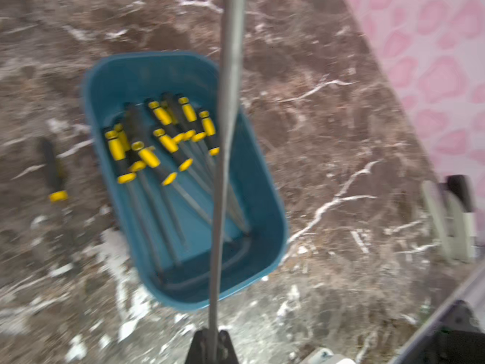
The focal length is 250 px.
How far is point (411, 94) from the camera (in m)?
0.60
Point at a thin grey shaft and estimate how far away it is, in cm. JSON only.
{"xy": [142, 177], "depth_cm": 28.5}
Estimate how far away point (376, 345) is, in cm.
34.8
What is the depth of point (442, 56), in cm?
53.3
